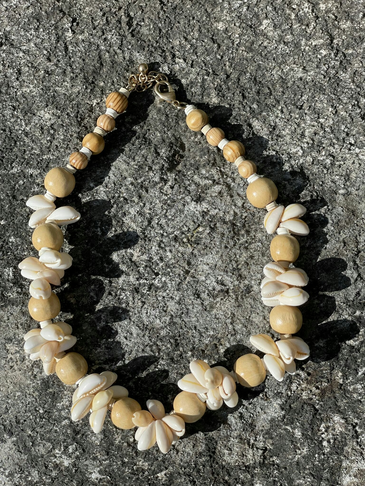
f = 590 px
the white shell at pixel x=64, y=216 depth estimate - 0.375 m
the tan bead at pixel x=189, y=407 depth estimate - 0.356 m
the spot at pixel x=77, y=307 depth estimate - 0.384 m
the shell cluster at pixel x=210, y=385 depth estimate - 0.350 m
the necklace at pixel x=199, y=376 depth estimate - 0.353 m
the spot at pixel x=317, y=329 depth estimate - 0.375 m
